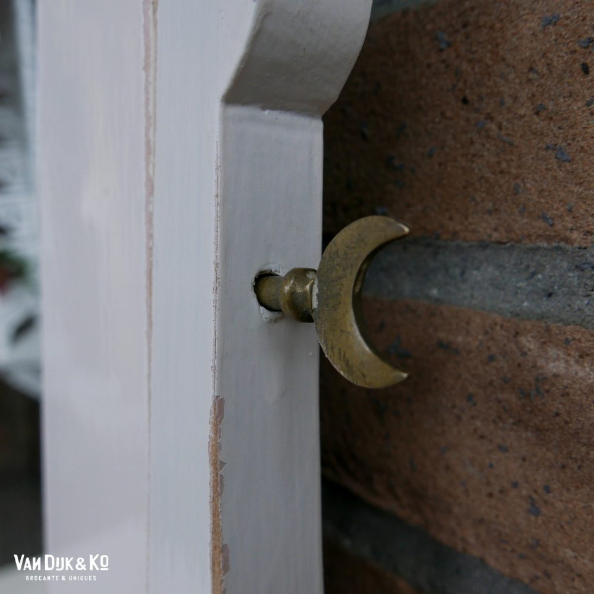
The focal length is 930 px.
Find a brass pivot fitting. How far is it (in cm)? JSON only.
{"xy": [338, 299], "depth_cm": 20.1}
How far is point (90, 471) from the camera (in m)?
0.275
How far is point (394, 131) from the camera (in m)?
0.253
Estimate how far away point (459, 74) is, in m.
0.236
